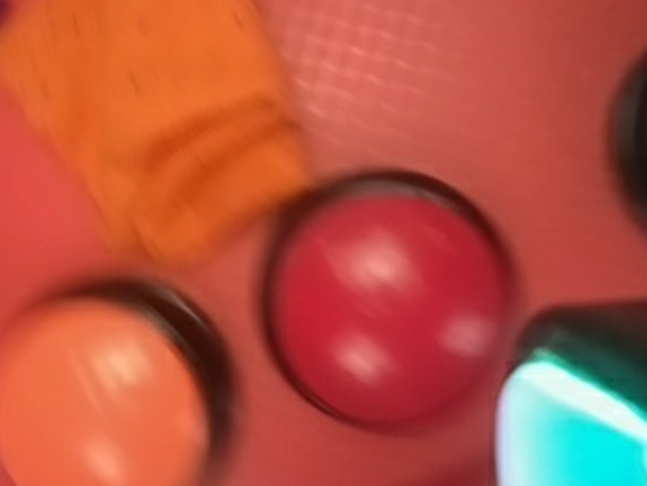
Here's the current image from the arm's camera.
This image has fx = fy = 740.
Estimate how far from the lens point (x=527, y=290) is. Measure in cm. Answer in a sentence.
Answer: In camera coordinates, point (x=527, y=290) has a depth of 26.9 centimeters.
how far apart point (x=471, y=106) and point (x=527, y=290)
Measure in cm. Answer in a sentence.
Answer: The estimated distance from point (x=527, y=290) to point (x=471, y=106) is 6.8 centimeters.
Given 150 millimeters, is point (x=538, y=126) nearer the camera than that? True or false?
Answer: False.
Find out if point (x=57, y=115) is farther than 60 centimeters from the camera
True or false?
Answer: False.
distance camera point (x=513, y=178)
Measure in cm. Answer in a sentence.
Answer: Point (x=513, y=178) is at a depth of 27.2 centimeters.
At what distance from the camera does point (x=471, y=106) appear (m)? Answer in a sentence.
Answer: In camera coordinates, point (x=471, y=106) has a depth of 0.273 meters.
